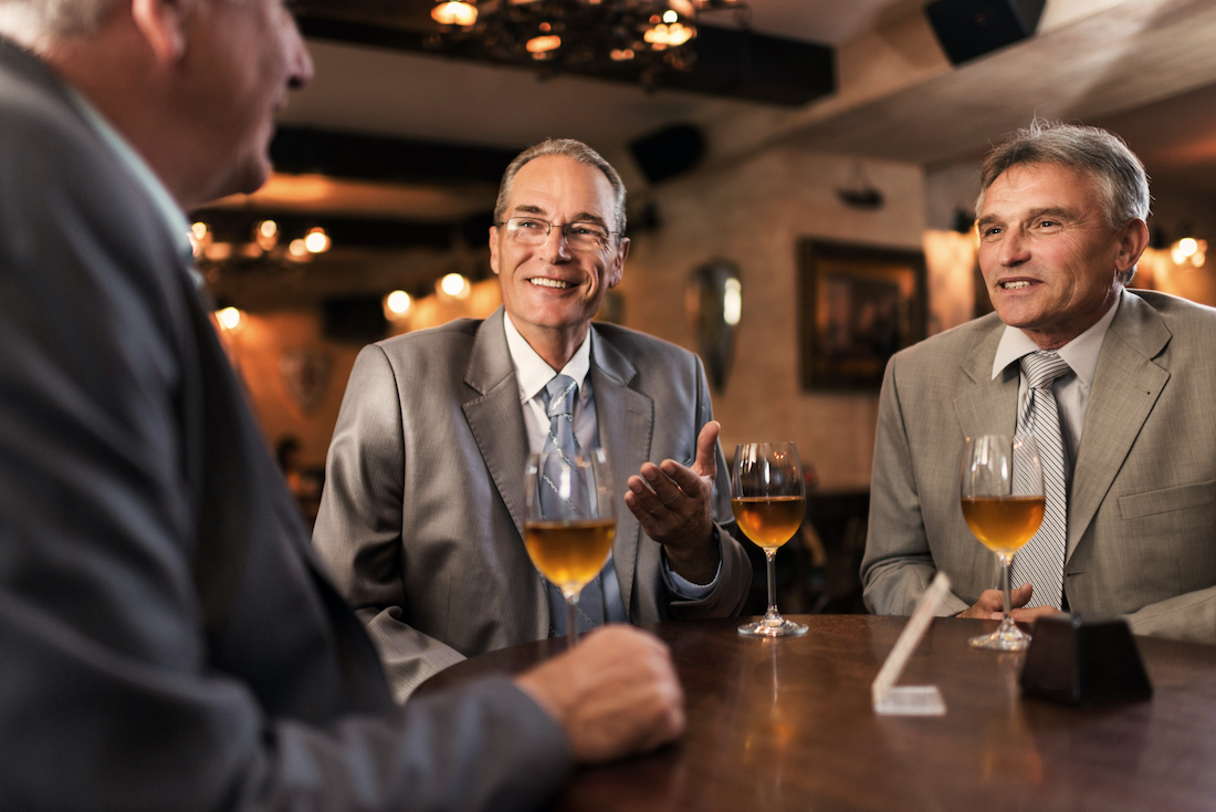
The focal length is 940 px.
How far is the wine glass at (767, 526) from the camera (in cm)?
137.4
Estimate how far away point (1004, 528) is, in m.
1.242
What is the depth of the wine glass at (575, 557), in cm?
106.1
